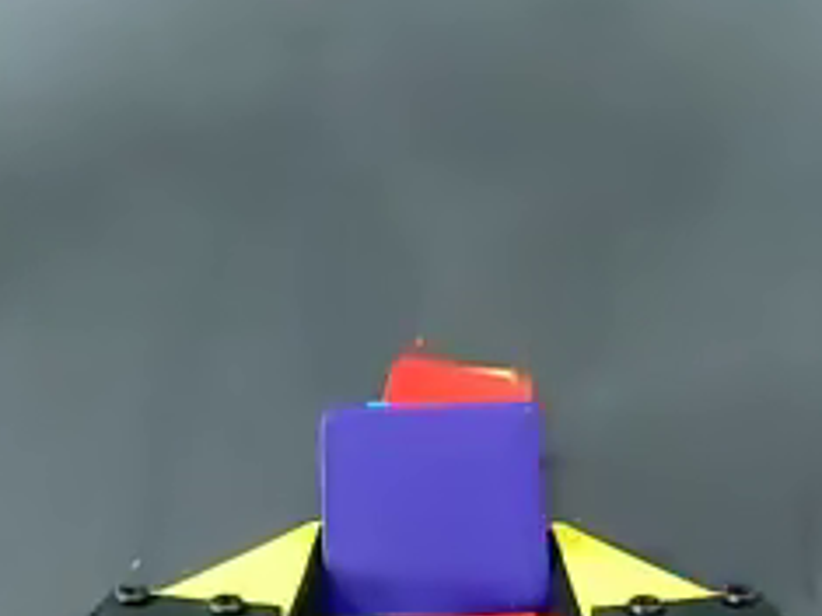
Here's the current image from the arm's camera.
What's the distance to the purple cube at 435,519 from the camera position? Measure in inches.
roughly 3.6 in
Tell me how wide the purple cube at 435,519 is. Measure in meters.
roughly 0.029 m
